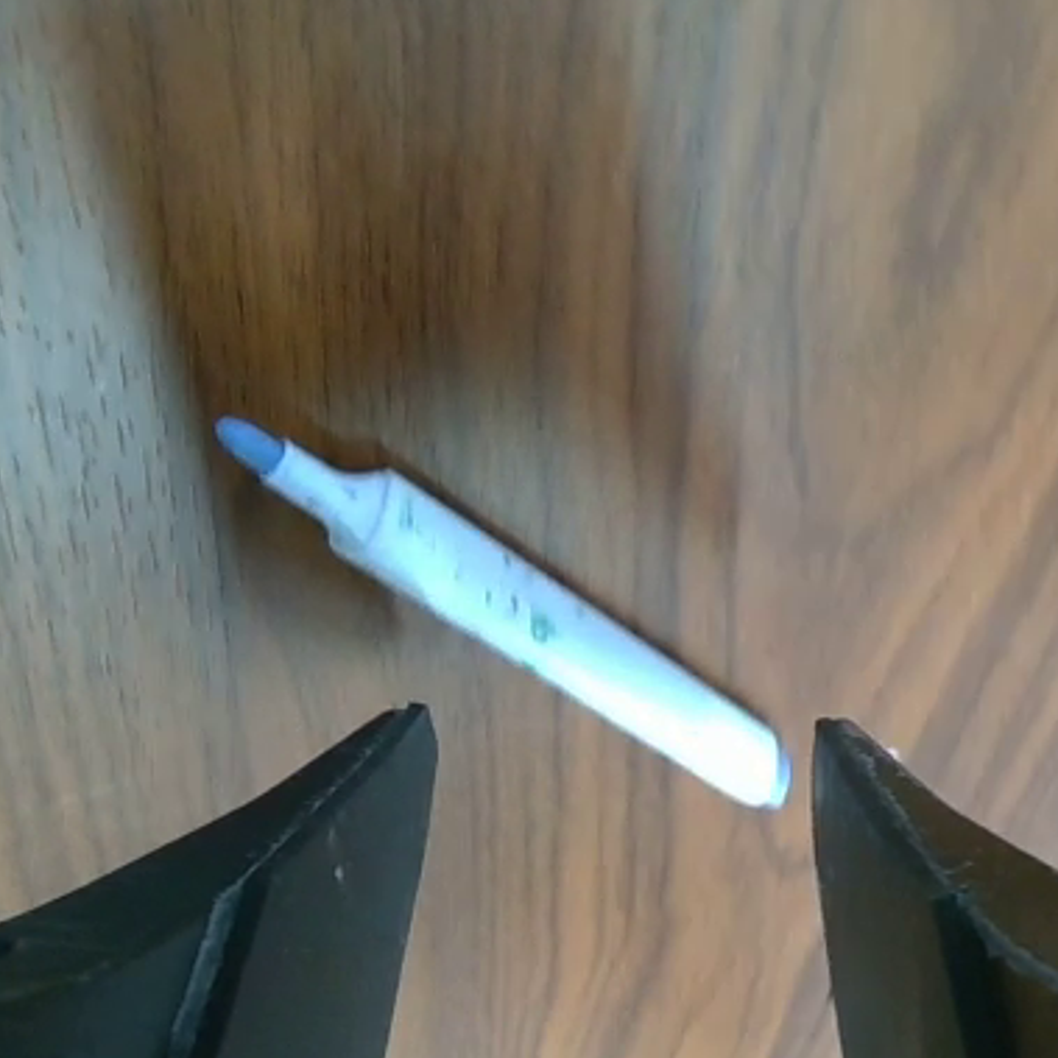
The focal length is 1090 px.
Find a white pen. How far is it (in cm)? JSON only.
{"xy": [389, 526], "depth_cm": 13.7}
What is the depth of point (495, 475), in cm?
14.8
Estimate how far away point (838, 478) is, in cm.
16.7
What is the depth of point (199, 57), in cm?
10.9
